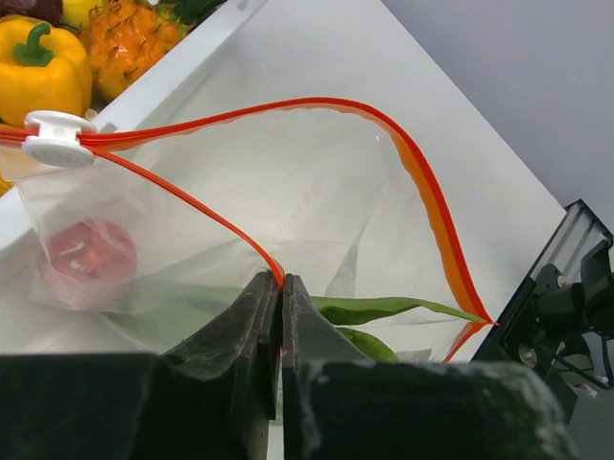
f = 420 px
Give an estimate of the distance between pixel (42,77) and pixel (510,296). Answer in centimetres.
58.1 centimetres.
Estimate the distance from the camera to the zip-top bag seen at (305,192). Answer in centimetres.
47.7 centimetres.
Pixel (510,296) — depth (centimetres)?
57.3 centimetres.
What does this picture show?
A dark gripper is at an open, clear zip bag with orange edges on a white table, with green and red items inside the bag and a white container of colourful produce nearby.
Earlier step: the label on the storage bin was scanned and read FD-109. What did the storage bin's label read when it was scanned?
FD-109
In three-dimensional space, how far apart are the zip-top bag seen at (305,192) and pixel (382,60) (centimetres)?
33.7 centimetres.
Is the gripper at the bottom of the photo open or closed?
The gripper is closed, with its fingertips together at the bag's edge.
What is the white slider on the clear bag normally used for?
Opening and closing the bag
